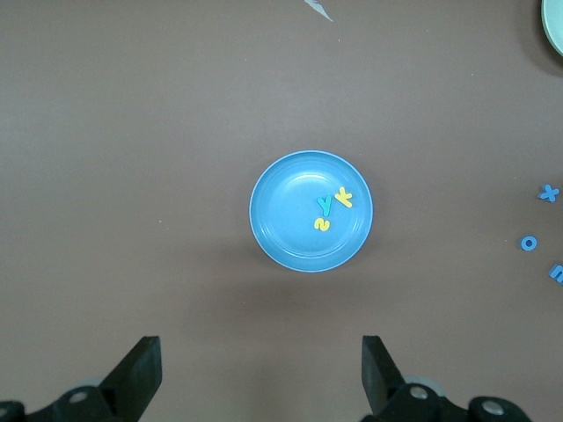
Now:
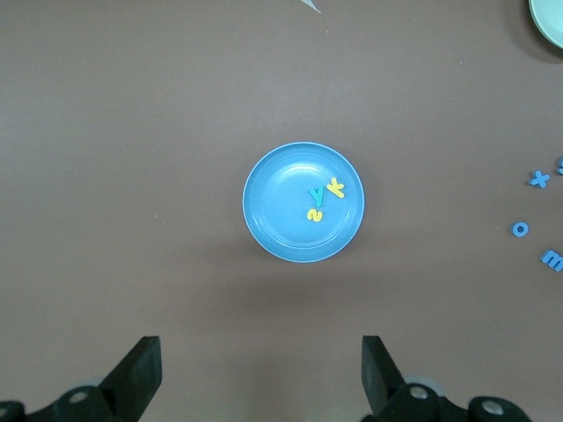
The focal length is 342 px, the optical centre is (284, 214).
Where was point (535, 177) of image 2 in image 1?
[544, 191]
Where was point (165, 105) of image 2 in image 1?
[173, 109]
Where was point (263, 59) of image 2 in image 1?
[273, 66]
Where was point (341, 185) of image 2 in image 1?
[350, 195]
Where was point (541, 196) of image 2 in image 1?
[550, 210]
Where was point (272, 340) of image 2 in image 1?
[275, 350]
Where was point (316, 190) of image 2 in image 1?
[324, 199]
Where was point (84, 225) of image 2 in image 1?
[87, 229]
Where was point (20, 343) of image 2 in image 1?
[18, 348]
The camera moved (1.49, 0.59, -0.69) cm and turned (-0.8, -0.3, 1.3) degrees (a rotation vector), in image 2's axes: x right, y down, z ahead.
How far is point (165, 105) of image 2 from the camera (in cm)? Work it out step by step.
Match in image 1: (173, 109)
Lens distortion: small
With the camera's turn undone = (173, 109) rotated by (0.8, 0.3, -1.3) degrees = (172, 106)
Shift in x = 172 − 165 = 7 px, too small to triangulate
Estimated depth ≈ 56.5 cm
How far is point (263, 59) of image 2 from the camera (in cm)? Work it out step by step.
Match in image 1: (273, 66)
Lens distortion: small
With the camera's turn undone = (273, 66) rotated by (0.8, 0.3, -1.3) degrees = (271, 61)
Shift in x = 271 − 263 = 8 px, too small to triangulate
Estimated depth ≈ 54.7 cm
